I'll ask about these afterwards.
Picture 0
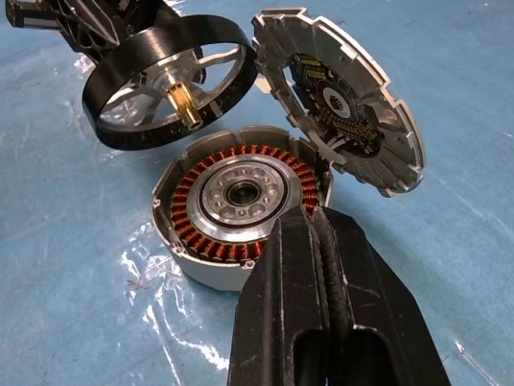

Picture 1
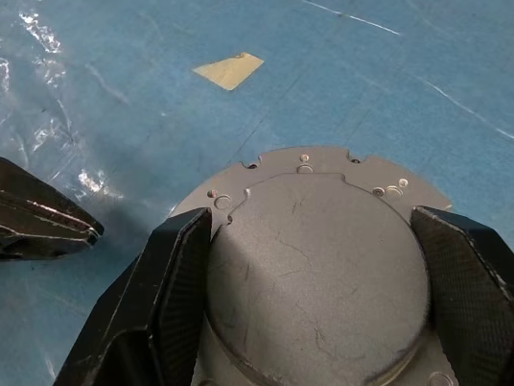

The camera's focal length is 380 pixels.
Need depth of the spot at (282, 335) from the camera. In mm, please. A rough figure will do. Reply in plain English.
The spot at (282, 335) sits about 80 millimetres away.
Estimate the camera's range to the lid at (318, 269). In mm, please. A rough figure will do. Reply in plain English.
Roughly 89 millimetres from the viewpoint.
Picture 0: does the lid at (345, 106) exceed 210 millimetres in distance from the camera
Nope
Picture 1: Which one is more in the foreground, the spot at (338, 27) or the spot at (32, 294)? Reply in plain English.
I'd say the spot at (32, 294).
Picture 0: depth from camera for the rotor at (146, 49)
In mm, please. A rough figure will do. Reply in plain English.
About 152 millimetres from the camera.
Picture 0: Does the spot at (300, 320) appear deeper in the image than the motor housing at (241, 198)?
Nope
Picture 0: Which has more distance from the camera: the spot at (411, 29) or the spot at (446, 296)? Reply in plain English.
The spot at (411, 29), by depth.
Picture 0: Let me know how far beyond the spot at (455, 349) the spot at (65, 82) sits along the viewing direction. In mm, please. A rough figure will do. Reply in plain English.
The spot at (65, 82) sits 179 millimetres further back.
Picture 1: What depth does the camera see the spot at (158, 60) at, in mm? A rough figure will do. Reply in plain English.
Its depth is about 209 millimetres.
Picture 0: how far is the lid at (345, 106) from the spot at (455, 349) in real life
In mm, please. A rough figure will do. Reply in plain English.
Estimated: 114 millimetres.
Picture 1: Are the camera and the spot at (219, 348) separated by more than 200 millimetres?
Nope
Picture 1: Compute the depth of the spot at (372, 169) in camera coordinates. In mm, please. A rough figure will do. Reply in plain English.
Close to 114 millimetres.
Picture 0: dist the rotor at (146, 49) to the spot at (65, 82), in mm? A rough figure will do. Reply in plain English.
The distance is about 232 millimetres.
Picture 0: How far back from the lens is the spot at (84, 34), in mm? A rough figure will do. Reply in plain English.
It's roughly 189 millimetres from the lens.
